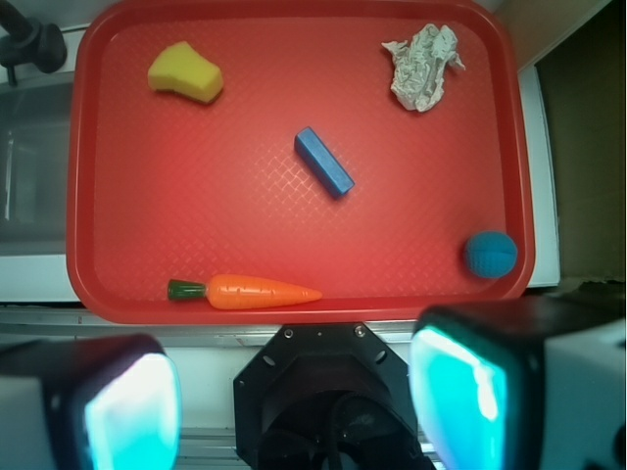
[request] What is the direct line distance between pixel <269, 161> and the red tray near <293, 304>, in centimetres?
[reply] Around 13.3 centimeters.
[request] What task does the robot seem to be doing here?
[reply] Picking up small objects
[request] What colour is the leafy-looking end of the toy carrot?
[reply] The end of the toy carrot is dark green.
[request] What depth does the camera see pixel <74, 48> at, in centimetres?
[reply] Around 30.9 centimeters.
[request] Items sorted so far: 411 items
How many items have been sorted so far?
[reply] So far, 411 items have been sorted.
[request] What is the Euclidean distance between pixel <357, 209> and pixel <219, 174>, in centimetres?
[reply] Around 13.1 centimeters.
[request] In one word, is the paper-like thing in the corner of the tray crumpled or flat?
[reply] Crumpled
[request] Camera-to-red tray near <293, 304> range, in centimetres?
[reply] Around 27.7 centimeters.
